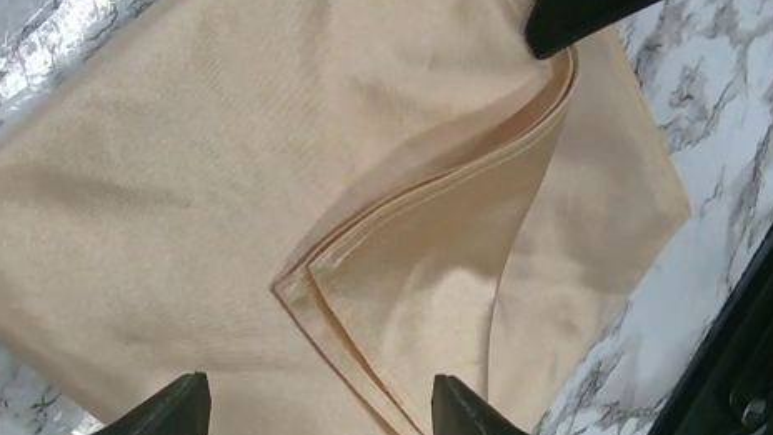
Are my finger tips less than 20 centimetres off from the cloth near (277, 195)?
Yes.

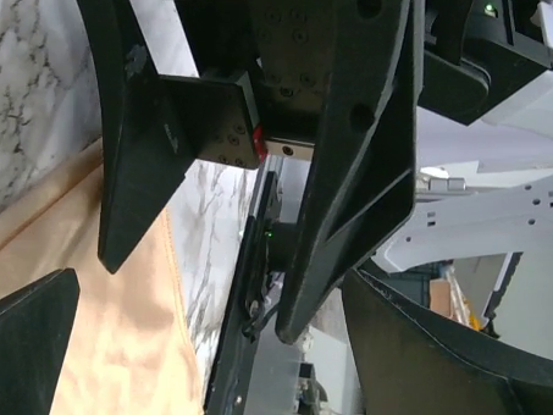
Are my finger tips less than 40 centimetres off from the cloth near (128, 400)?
Yes.

